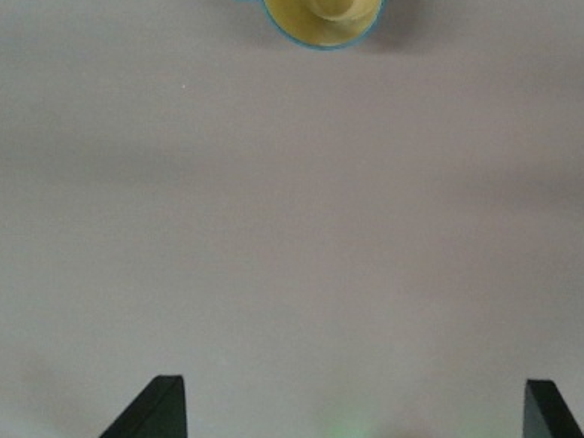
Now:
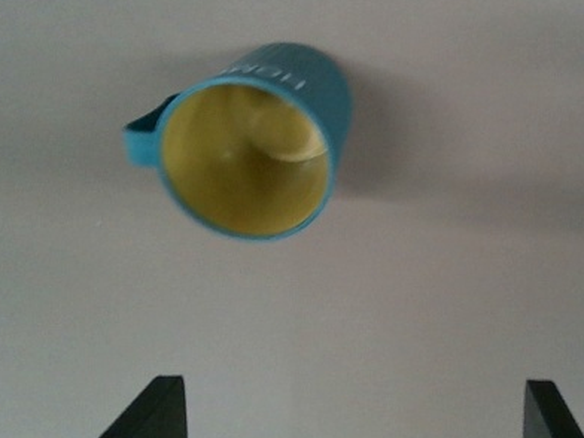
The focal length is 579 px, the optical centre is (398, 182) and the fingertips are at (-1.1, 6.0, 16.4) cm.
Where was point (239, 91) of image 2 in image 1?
out of view
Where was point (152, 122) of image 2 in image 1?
out of view
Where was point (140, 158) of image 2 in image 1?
out of view
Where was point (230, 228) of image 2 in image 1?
[306, 42]
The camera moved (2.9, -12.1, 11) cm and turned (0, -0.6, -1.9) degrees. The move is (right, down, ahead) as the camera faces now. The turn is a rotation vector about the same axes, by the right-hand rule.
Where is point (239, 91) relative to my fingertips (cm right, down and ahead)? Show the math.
In image 1: out of view, so can't triangulate
Depth: about 34.4 cm
Right of the camera = (x - centre x) * depth / focal length = (239 - 398) * 34.4 / 579 = -9.4 cm
Down from the camera = (y - centre y) * depth / focal length = (91 - 182) * 34.4 / 579 = -5.4 cm
Offset = (right, down, depth) - fingertips = (-9.4, -5.4, 34.4) - (-1.1, 6.0, 16.4) = (-8.3, -11.4, 18.0) cm
If I closed now, would that point be between the fingertips? no
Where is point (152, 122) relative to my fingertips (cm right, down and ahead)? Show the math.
In image 1: out of view, so can't triangulate
Depth: about 28.9 cm
Right of the camera = (x - centre x) * depth / focal length = (152 - 398) * 28.9 / 579 = -12.3 cm
Down from the camera = (y - centre y) * depth / focal length = (122 - 182) * 28.9 / 579 = -3.0 cm
Offset = (right, down, depth) - fingertips = (-12.3, -3.0, 28.9) - (-1.1, 6.0, 16.4) = (-11.2, -9.0, 12.5) cm
If I closed now, would that point be between the fingertips? no
